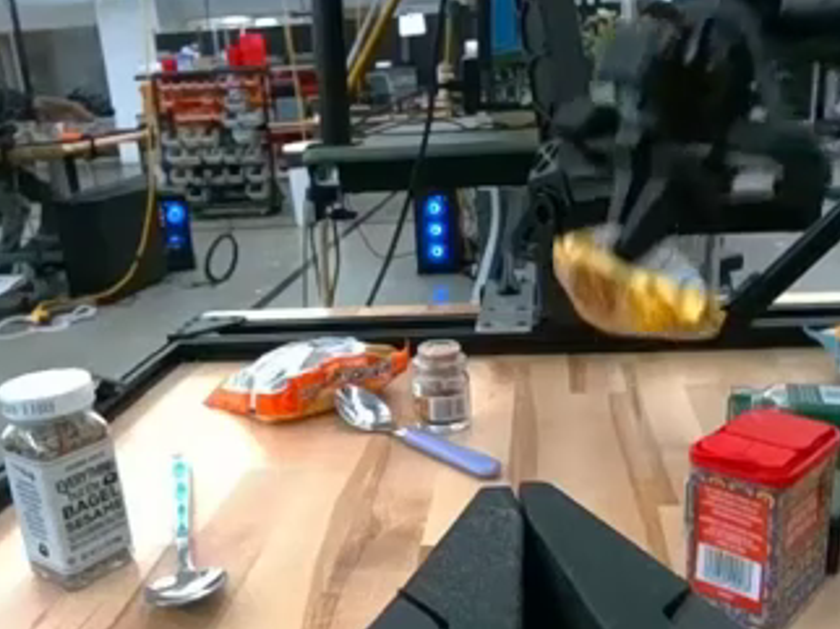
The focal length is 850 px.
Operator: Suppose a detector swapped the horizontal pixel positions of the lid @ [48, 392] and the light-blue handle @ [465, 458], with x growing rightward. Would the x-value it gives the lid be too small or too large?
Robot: too large
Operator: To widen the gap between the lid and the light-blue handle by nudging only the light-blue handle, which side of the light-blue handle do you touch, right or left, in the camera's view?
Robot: left
